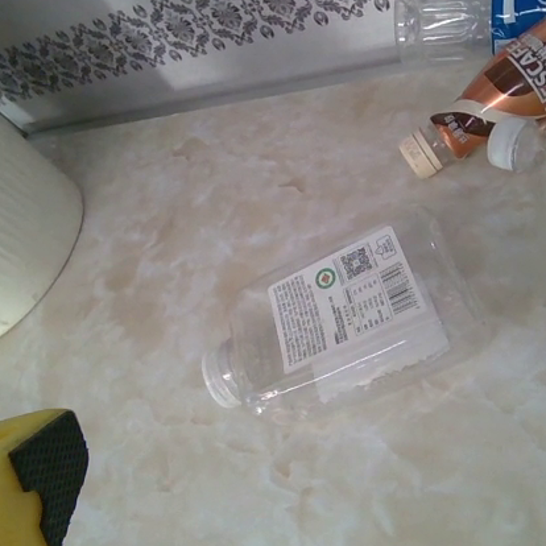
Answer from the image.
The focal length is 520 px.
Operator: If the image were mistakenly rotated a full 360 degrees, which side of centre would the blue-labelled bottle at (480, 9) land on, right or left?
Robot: right
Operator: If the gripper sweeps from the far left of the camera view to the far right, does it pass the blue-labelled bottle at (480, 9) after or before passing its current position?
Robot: after
